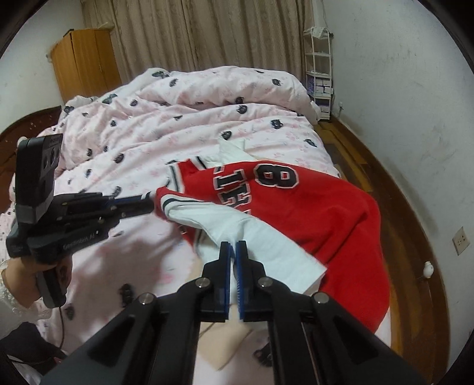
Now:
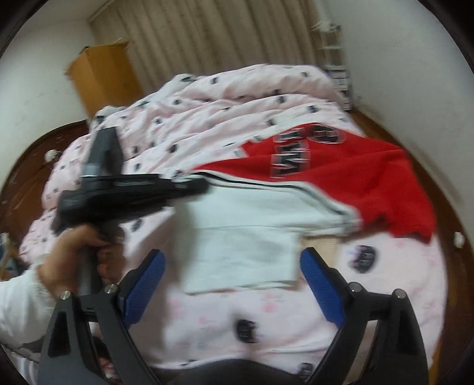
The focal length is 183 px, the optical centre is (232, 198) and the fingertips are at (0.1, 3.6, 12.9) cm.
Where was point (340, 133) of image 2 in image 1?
[294, 173]
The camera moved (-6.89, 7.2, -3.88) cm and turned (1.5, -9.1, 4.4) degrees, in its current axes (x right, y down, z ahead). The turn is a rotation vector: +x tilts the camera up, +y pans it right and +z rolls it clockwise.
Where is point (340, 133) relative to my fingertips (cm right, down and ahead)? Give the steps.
Same point in image 1: (294, 173)
Lens distortion: too large to triangulate
Depth by eye ≈ 22.5 cm
Right of the camera ≈ 16.2 cm
Down from the camera ≈ -9.8 cm
Offset = (right, down, depth) - fingertips = (16.2, -9.8, 22.5) - (0.1, 3.6, 12.9) = (16.1, -13.4, 9.6) cm
Between the fingers? no
